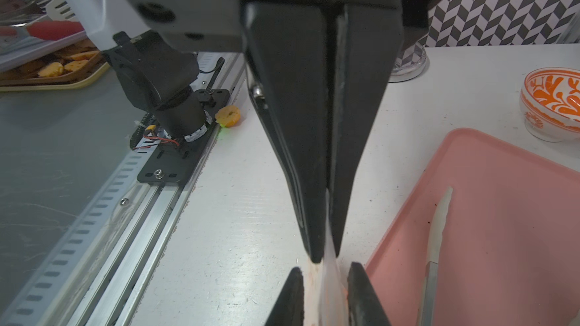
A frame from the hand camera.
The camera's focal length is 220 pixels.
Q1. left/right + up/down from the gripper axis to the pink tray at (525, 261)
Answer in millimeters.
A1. right by 212 mm, then down by 102 mm

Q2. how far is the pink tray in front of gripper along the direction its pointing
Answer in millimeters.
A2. about 91 mm

